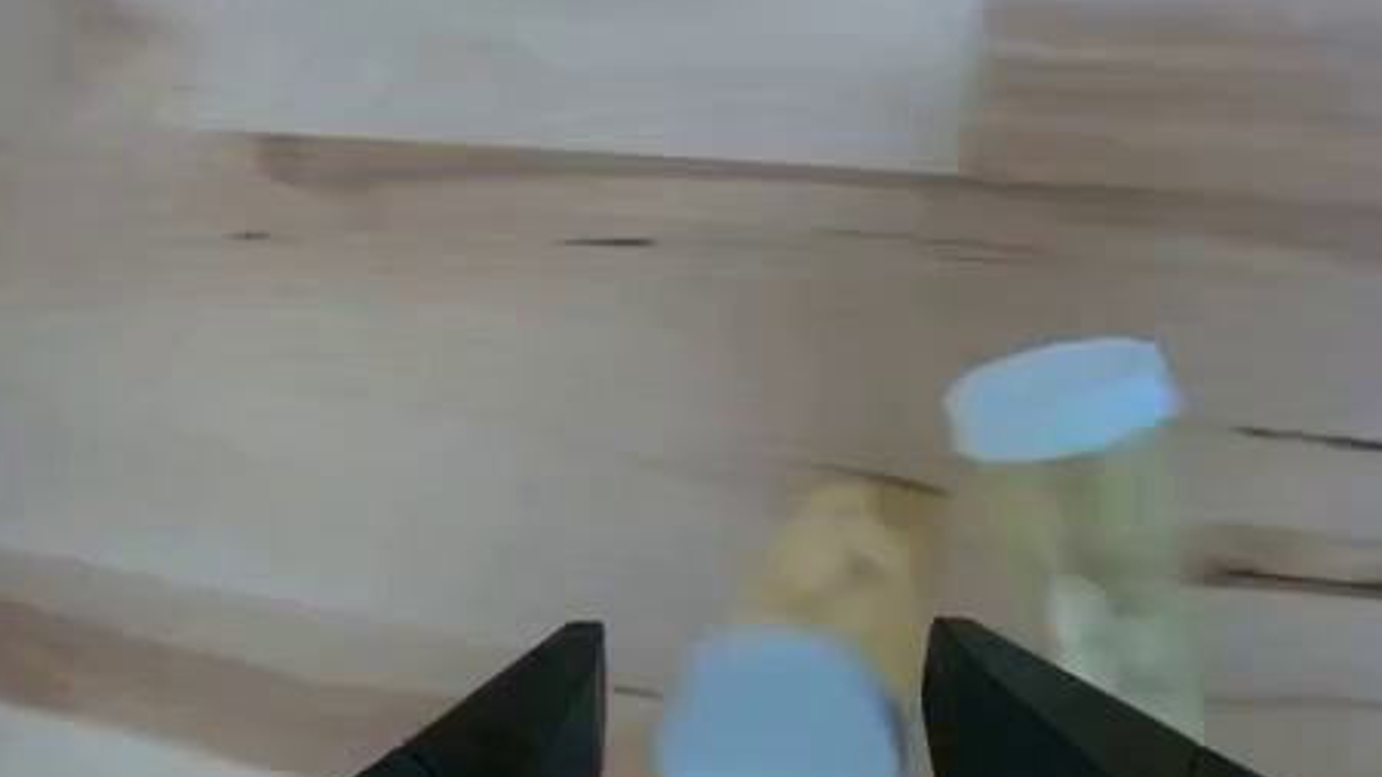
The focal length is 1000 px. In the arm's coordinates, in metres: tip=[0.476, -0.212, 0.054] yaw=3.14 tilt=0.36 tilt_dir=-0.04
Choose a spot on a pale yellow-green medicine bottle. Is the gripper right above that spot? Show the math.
Pale yellow-green medicine bottle: at (1064, 413)
Where the gripper would land: (766, 661)
Gap right in the picture ≈ 0.028 m
Gap up in the picture ≈ 0.018 m
Picture right, in the arm's axes = (cos(yaw), sin(yaw)) = (cos(3.14), sin(3.14)) = (-1.000, 0.002)
Picture up, in the arm's axes = (-sin(yaw), cos(yaw)) = (-0.002, -1.000)
Move = gap right × picture right + gap up × picture up = 0.028 × (-1.000, 0.002) + 0.018 × (-0.002, -1.000) = (-0.028, -0.018) m
New position = tip + move = (0.476, -0.212) + (-0.028, -0.018) = (0.448, -0.230) m
Length of the move = √((-0.028)² + (-0.018)²) = 0.033 m
Lined up (within 0.02 m)? 0.033 ≥ 0.02, so no
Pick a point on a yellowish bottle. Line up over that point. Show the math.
Yellowish bottle: at (775, 747)
Where the gripper would land: (766, 661)
Gap right in the picture ≈ 0.003 m
Gap up in the picture ≈ -0.007 m
Picture right, in the arm's axes = (cos(yaw), sin(yaw)) = (cos(3.14), sin(3.14)) = (-1.000, 0.002)
Picture up, in the arm's axes = (-sin(yaw), cos(yaw)) = (-0.002, -1.000)
Move = gap right × picture right + gap up × picture up = 0.003 × (-1.000, 0.002) + (-0.007) × (-0.002, -1.000) = (-0.003, 0.007) m
New position = tip + move = (0.476, -0.212) + (-0.003, 0.007) = (0.473, -0.205) m
Length of the move = √((-0.003)² + 0.007²) = 0.008 m
Lined up before the move (within 0.02 m)? 0.008 < 0.02, so yes
